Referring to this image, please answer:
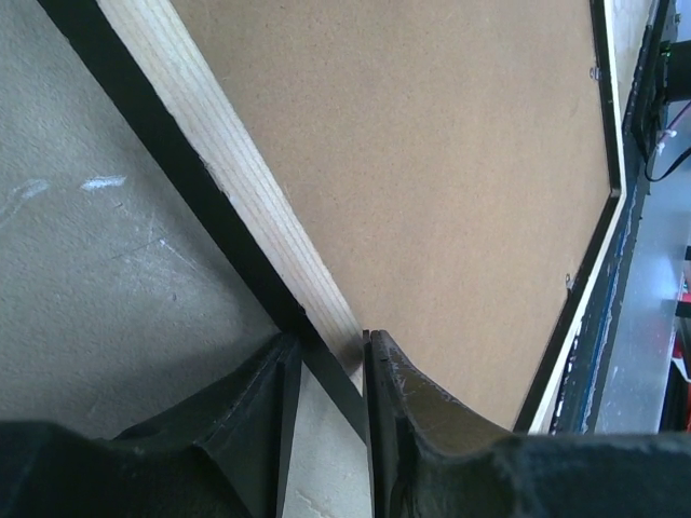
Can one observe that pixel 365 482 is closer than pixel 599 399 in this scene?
Yes

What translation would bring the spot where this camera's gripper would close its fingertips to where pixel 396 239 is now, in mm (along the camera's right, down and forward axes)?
(24, -34, 31)

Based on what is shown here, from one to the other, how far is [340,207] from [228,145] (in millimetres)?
54

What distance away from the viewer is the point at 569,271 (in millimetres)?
341

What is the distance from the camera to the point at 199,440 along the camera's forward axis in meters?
0.066

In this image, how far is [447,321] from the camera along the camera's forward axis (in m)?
0.214

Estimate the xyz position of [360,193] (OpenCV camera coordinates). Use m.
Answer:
(0.005, -0.022, 0.161)

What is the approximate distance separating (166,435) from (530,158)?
254 mm

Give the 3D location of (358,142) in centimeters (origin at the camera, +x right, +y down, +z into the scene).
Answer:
(0.5, -3.9, 15.8)

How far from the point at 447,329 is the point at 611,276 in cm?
31.6

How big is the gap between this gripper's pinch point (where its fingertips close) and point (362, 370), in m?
0.014

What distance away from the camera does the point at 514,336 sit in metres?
0.274

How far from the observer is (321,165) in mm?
146

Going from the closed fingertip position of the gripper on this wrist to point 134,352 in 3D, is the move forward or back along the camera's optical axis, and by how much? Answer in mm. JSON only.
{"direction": "back", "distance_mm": 33}

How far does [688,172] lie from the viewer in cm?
74.4

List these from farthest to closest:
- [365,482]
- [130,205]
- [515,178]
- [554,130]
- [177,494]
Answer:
[554,130], [515,178], [365,482], [130,205], [177,494]

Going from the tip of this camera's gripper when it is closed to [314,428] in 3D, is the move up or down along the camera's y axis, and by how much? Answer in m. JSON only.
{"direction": "down", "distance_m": 0.034}

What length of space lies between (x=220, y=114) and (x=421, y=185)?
0.334ft

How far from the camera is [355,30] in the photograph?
151mm

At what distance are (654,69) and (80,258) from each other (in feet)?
1.849

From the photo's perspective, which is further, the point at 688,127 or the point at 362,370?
the point at 688,127

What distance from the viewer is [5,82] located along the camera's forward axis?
92 mm

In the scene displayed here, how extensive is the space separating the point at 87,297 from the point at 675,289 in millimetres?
903

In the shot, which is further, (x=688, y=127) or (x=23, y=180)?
(x=688, y=127)

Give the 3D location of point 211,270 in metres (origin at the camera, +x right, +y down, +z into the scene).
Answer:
(-0.037, 0.003, 0.129)

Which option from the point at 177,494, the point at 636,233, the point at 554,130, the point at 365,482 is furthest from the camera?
the point at 636,233

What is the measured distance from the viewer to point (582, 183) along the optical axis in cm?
34.6
